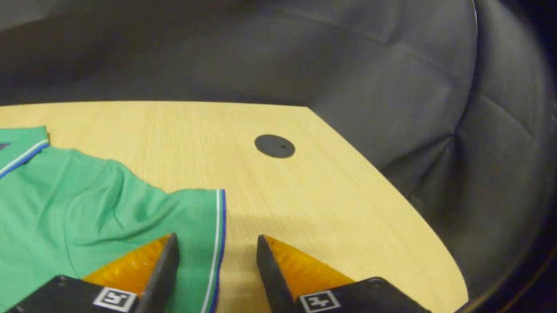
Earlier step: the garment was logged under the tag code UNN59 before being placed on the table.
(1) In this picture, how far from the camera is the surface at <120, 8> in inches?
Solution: 8.0 inches
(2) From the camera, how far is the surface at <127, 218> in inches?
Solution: 5.4 inches
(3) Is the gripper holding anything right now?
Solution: No, the fingers are apart and nothing appears to be held between them.
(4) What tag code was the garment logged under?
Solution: The garment was logged under the tag code UNN59.
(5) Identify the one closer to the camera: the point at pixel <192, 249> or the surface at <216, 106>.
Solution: The point at pixel <192, 249>
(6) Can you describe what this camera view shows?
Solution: A green garment with blue and white trim lies on a light wooden table with a round dark disc set in its surface. Two gripper fingers with orange parts and printed markers reach in from the bottom of the view. Dark, wrinkled material fills the area behind and beside the table.
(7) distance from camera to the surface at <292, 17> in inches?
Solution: 12.2 inches
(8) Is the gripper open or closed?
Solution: It is open.
